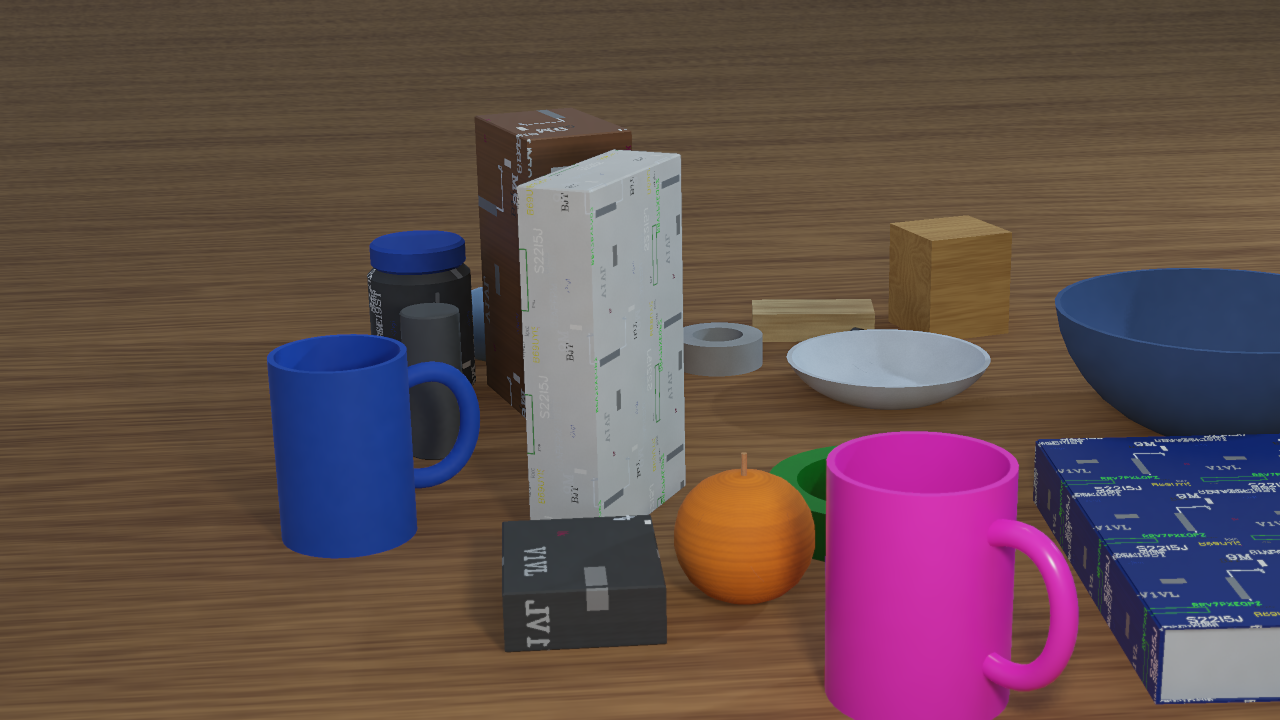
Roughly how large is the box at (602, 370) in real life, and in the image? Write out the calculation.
Real span ≈ 17.3 cm
Endpoints: (598, 155), (605, 516)
Span in the image = √((605 - 598)² + (516 - 155)²) = 361 px
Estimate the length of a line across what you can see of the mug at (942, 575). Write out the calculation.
Real span ≈ 9.4 cm
Endpoints: (826, 575), (1071, 575)
Span in the image = 1071 - 826 = 245 px
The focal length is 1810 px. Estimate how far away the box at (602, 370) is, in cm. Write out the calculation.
Depth = focal length · real span / span in the image = 1810 · 17.3 / 361 = 86.7 cm
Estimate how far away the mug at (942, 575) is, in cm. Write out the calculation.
Depth = focal length · real span / span in the image = 1810 · 9.4 / 245 = 69.4 cm
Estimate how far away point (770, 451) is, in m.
0.992
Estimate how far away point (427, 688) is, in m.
0.730
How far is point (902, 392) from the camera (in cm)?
102.0
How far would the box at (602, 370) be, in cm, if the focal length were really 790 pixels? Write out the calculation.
Depth = focal length · real span / span in the image = 790 · 17.3 / 361 = 37.9 cm
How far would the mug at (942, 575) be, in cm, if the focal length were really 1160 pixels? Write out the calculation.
Depth = focal length · real span / span in the image = 1160 · 9.4 / 245 = 44.5 cm
